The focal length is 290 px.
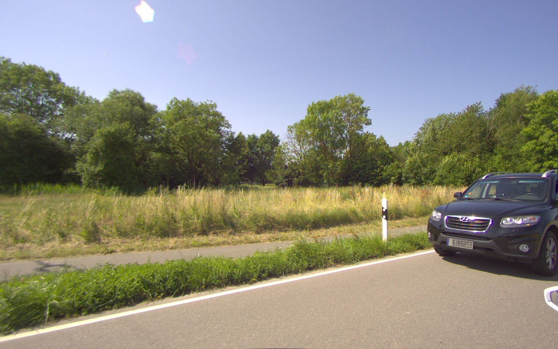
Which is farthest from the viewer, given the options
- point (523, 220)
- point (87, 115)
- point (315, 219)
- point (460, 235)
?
point (87, 115)

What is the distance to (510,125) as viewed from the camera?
41.8 m

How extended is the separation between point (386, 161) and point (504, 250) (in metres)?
42.7

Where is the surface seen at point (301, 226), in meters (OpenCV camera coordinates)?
(0.75, 1.73, 10.25)

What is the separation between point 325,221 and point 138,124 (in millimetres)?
32763

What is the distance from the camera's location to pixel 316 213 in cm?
1086

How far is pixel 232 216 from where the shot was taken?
9.86 m

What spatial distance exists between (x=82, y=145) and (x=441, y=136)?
1978 inches

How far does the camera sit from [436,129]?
46230mm

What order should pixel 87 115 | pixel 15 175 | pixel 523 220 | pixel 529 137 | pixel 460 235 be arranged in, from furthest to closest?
1. pixel 529 137
2. pixel 87 115
3. pixel 15 175
4. pixel 460 235
5. pixel 523 220

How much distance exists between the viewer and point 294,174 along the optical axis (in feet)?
165

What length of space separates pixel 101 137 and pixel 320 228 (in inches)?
1105

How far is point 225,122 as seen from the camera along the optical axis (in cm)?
4651

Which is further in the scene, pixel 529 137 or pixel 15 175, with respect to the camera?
pixel 529 137

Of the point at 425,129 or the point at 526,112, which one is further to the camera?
the point at 425,129

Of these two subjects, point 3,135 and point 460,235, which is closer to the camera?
point 460,235

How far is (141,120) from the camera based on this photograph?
122ft

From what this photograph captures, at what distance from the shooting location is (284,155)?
163ft

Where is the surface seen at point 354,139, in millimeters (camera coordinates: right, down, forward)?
(13280, -6509, 52121)

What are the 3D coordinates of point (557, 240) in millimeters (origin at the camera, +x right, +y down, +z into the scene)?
(4932, 1086, 5100)

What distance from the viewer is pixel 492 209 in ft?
18.2

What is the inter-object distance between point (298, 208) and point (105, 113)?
32238 mm

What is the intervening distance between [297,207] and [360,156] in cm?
3687
